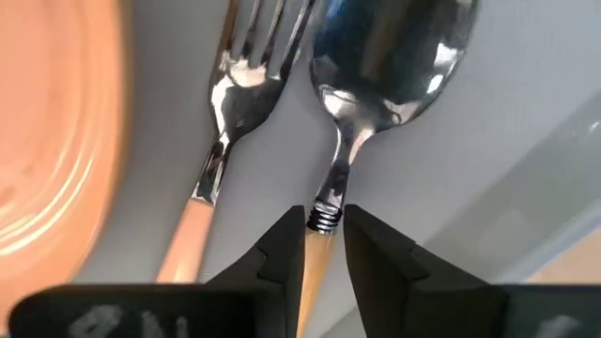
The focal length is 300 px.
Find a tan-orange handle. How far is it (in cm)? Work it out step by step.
Position in the image: (180, 267)
Endpoints: (173, 239), (203, 250)
Span in the image = sqrt((203 - 173)**2 + (250 - 239)**2) = 32 px
True span ~ 1.2 cm
Distance from the camera = focal length * true span / span in the image = 300 * 1.2 / 32 = 11.2 cm
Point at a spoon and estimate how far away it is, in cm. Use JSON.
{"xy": [391, 42], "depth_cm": 8.3}
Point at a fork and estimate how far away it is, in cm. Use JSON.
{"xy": [247, 84], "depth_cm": 9.2}
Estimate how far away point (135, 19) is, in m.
0.093
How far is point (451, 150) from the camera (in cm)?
10.0
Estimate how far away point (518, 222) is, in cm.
10.3
